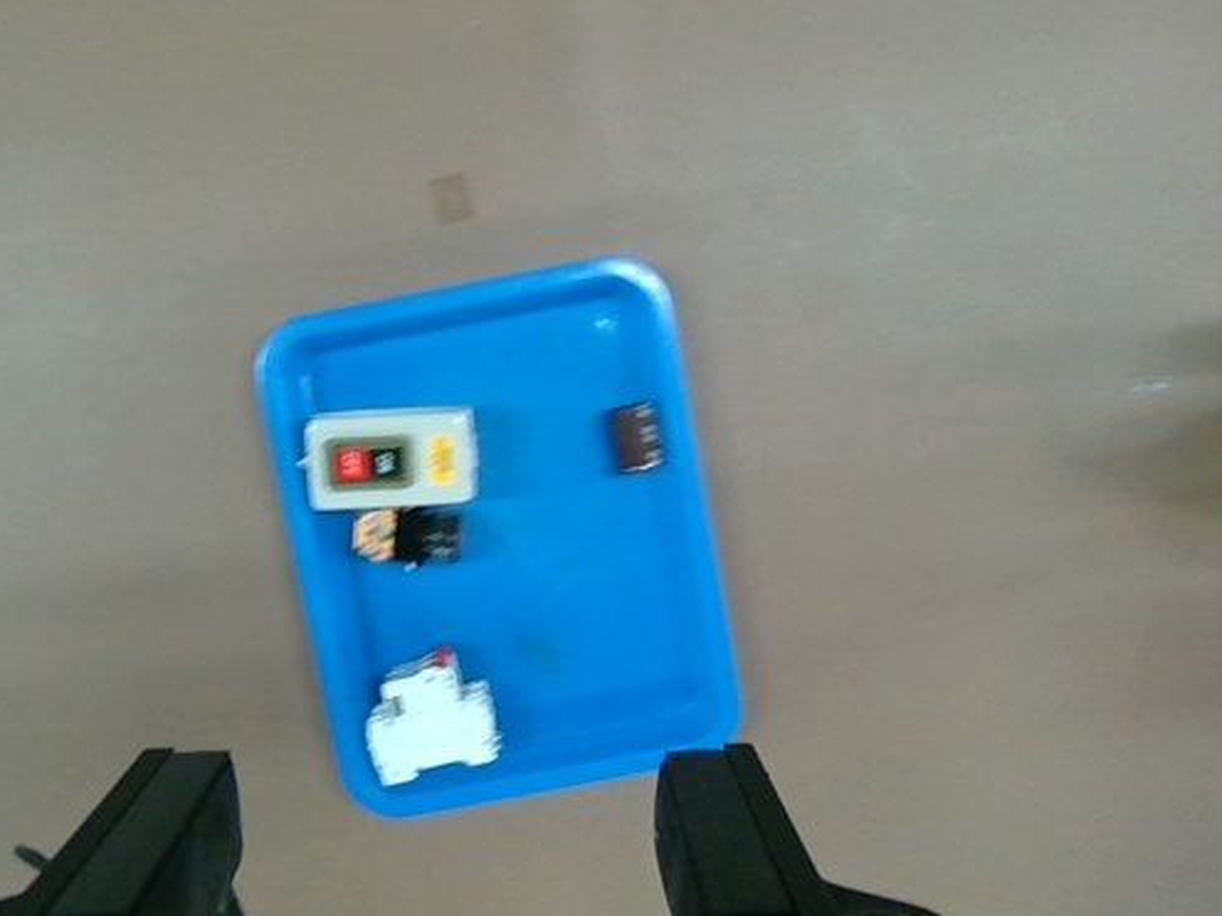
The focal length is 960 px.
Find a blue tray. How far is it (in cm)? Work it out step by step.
Pixel: (581, 601)
Edges: (454, 289), (549, 789)
Span in the image = sqrt((549 - 454)**2 + (789 - 289)**2) = 509 px
Actual span ~ 32.9 cm
Distance = focal length * actual span / span in the image = 960 * 32.9 / 509 = 62.1 cm
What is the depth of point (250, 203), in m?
0.62
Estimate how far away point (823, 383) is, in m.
0.63
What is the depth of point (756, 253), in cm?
62.4
